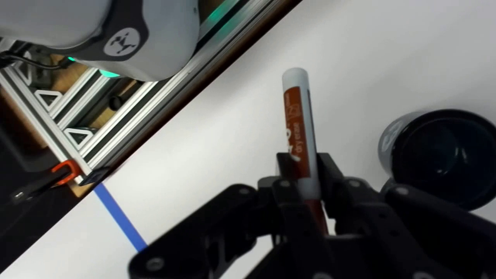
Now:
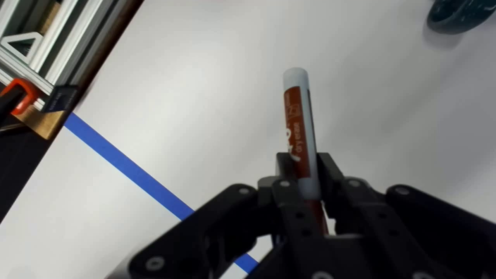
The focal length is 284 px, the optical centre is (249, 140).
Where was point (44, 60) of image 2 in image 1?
[90, 150]
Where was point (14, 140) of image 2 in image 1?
[55, 191]
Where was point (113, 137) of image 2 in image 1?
[126, 207]
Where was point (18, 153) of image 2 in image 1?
[55, 201]
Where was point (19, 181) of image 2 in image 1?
[51, 221]
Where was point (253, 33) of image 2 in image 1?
[246, 160]
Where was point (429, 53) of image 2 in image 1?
hidden
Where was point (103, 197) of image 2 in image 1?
[108, 250]
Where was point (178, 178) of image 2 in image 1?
hidden
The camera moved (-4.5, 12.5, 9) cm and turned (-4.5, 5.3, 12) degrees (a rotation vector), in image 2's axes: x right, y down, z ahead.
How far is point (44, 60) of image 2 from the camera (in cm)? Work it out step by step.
Same point in image 1: (90, 150)
Lens distortion: small
Without the rotation = (90, 150) rotated by (4.5, -5.3, -12) degrees = (58, 165)
Shift in y = 165 − 60 = 105 px
Pixels from centre = 165 − 140 = 25 px
Depth = (focal length × move down − pixels from centre × move ahead) / shift = (284 × 12.5 − 25 × 9) / 105 = (3550 − 225) / 105 = 3325 / 105 = 31.7 cm
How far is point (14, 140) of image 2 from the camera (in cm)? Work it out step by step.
Same point in image 1: (55, 191)
Lens distortion: small
Without the rotation = (55, 191) rotated by (4.5, -5.3, -12) degrees = (32, 215)
Shift in y = 215 − 140 = 75 px
Pixels from centre = 215 − 140 = 75 px
Depth = (focal length × move down − pixels from centre × move ahead) / shift = (284 × 12.5 − 75 × 9) / 75 = (3550 − 675) / 75 = 2875 / 75 = 38.3 cm
